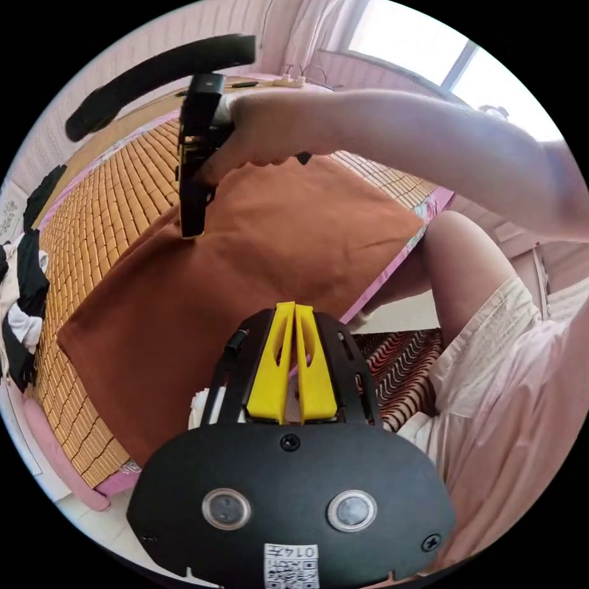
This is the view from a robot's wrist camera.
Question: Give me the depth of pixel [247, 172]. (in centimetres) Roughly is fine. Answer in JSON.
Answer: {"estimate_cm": 27}

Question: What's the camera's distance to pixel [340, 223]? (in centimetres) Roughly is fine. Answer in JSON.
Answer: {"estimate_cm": 26}

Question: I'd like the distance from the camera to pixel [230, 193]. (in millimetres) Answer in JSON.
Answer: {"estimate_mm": 258}

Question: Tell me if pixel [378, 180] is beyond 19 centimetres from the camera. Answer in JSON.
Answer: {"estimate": true}

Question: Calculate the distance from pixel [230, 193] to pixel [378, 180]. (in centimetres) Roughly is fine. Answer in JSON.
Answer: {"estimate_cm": 34}

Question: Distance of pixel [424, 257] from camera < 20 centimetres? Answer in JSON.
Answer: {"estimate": false}

